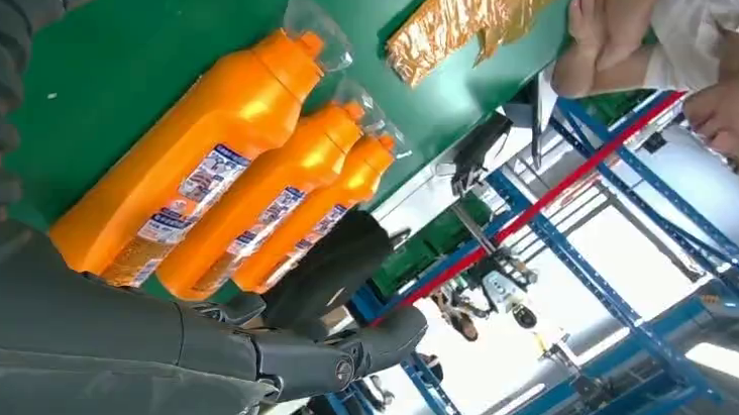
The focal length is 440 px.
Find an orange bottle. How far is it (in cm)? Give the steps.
Location: (299, 166)
Opposite edges: (167, 289), (371, 98)
Size in the image = sqrt((371 - 167)**2 + (289 - 98)**2) = 279 px
Physical size ~ 28.6 cm
Distance from the camera = focal length * physical size / size in the image = 440 * 28.6 / 279 = 45.1 cm
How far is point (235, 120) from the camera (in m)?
0.31
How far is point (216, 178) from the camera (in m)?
0.34
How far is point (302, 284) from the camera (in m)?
0.74
